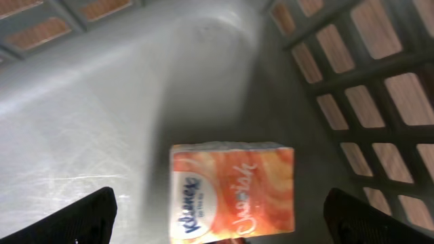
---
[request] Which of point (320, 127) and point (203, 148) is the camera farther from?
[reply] Point (320, 127).
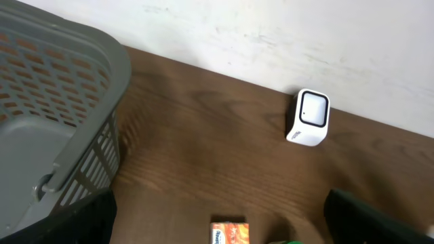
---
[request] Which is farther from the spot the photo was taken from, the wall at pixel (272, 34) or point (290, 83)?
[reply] Point (290, 83).
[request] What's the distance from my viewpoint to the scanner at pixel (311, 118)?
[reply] 53.4 cm.
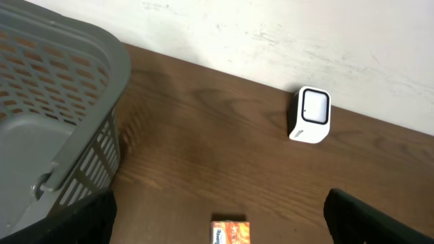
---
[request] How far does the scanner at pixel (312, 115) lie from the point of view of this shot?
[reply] 53.1 cm.
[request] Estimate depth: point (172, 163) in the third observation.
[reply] 47.4 cm.
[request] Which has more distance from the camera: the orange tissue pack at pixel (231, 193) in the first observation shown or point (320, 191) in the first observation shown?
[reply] Point (320, 191) in the first observation shown.
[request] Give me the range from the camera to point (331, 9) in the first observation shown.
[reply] 11.1 cm.
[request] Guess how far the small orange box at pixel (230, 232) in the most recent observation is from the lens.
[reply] 40.3 cm.
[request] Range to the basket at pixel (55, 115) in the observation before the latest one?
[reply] 42.9 cm.
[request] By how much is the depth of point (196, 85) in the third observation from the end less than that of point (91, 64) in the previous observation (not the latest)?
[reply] 12.7 cm.
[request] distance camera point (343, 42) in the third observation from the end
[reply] 11.5 cm.
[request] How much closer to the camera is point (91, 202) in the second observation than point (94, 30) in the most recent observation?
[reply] 17.0 cm.
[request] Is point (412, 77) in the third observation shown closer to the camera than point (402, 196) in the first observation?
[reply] Nope.
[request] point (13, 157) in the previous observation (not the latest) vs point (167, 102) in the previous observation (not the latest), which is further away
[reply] Point (167, 102) in the previous observation (not the latest).
